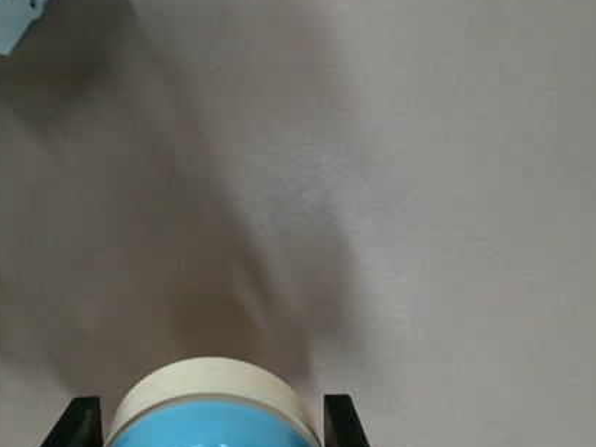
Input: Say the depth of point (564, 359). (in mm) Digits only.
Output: 192
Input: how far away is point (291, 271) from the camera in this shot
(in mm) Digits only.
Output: 170
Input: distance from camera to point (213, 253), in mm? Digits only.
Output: 165
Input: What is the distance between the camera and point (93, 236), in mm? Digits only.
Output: 158
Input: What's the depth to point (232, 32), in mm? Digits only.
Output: 152
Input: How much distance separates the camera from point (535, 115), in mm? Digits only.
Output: 171
